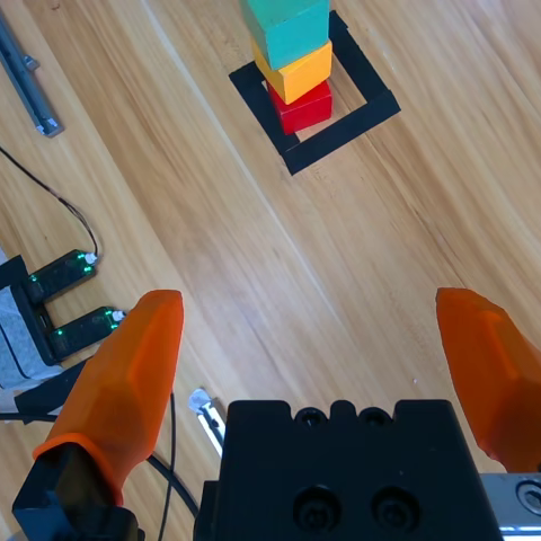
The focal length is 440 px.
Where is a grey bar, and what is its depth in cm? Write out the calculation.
Location: (10, 62)
Opposite edges: (6, 70), (30, 57)
Size in the image = √((30 - 6)² + (70 - 57)²) = 27 px
Real size ≈ 2.2 cm
Distance = focal length · real size / size in the image = 440 · 2.2 / 27 = 35.9 cm
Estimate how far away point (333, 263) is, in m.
0.349
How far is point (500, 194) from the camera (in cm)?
34.3
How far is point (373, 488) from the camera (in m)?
0.067
